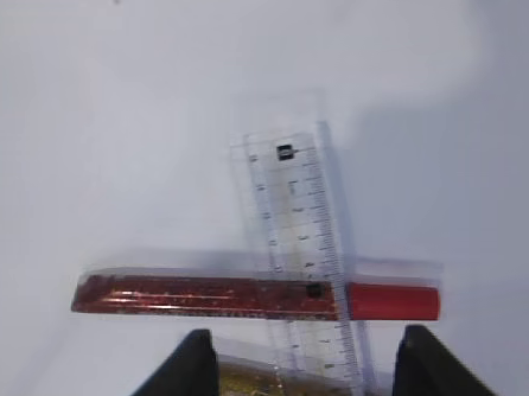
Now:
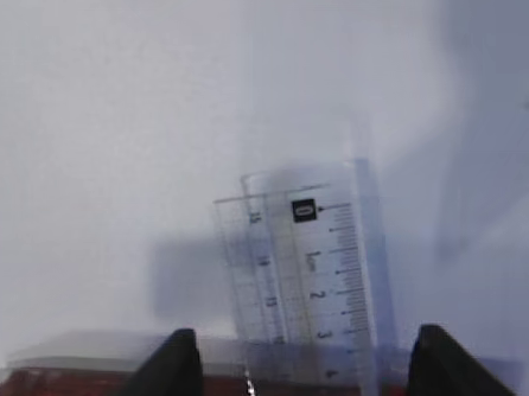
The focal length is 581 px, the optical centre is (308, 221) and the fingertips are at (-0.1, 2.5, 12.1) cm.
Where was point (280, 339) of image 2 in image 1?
[274, 241]
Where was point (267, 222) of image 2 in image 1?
[261, 161]
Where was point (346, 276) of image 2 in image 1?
[316, 196]
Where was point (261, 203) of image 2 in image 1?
[256, 148]
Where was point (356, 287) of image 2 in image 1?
[322, 204]
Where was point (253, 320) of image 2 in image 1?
[255, 228]
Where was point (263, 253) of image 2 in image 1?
[260, 182]
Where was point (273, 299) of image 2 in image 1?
[267, 214]
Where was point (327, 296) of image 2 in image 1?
[304, 211]
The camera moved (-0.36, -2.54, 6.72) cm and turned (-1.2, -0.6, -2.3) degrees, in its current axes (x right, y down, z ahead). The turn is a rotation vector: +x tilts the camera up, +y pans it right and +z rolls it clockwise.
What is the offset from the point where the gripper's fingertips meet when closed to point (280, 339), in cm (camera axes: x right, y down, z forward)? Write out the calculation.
In image 1: (274, 241)
Lens distortion: small
Without the rotation = (274, 241) rotated by (1.2, 0.6, 2.3) degrees = (280, 228)
Parallax in y = 228 − 339 = -111 px
Pixels from centre = 228 − 221 = 7 px
Depth = (focal length × move down − pixels from centre × move ahead) ÷ parallax = (581 × (-2.54) − 7 × 6.72) ÷ (-111) = (-1475.74 − 47.04) ÷ (-111) = -1522.78 ÷ (-111) = 13.7 cm
Right of the camera = (x − centre x) × depth ÷ focal length = (280 − 308) × 13.7 ÷ 581 = -0.7 cm
Down from the camera = (y − centre y) × depth ÷ focal length = (339 − 221) × 13.7 ÷ 581 = 2.8 cm
From the fingertips = (right, down, depth) − fingertips = (-0.7, 2.8, 13.7) − (-0.1, 2.5, 12.1) = (-0.6, 0.3, 1.6) cm
Would closing now pinch that exact spot? maybe
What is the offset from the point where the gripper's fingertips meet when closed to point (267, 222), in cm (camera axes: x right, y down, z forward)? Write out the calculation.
In image 1: (261, 161)
Lens distortion: small
Without the rotation = (261, 161) rotated by (1.2, 0.6, 2.3) degrees = (270, 147)
Parallax in y = 147 − 222 = -75 px
Pixels from centre = 147 − 221 = -74 px
Depth = (focal length × move down − pixels from centre × move ahead) ÷ parallax = (581 × (-2.54) − (-74) × 6.72) ÷ (-75) = (-1475.74 − (-497.28)) ÷ (-75) = -978.46 ÷ (-75) = 13.0 cm
Right of the camera = (x − centre x) × depth ÷ focal length = (267 − 308) × 13.0 ÷ 581 = -0.9 cm
Down from the camera = (y − centre y) × depth ÷ focal length = (222 − 221) × 13.0 ÷ 581 = 0.0 cm
From the fingertips = (right, down, depth) − fingertips = (-0.9, 0.0, 13.0) − (-0.1, 2.5, 12.1) = (-0.8, -2.5, 0.9) cm
Would closing now pinch that exact spot? no
